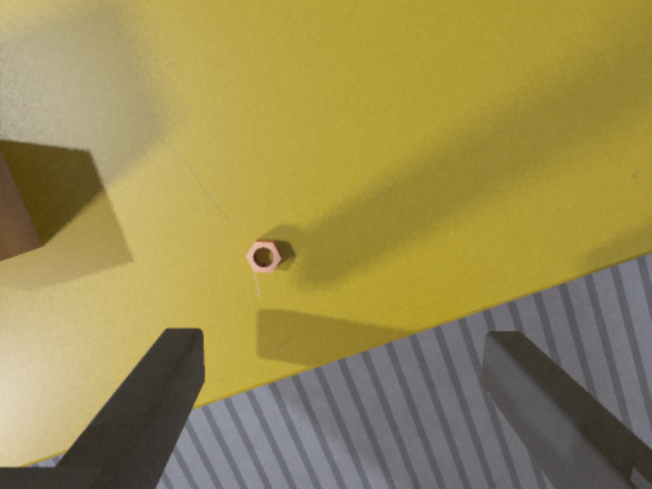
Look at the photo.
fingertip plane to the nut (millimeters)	20
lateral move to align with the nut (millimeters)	26 to the left
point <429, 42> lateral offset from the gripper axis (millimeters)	25 to the right
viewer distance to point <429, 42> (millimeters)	128
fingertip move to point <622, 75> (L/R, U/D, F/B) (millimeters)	82 to the right, 79 up, 19 forward
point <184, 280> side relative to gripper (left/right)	left
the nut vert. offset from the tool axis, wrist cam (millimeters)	22 up
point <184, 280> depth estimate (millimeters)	145
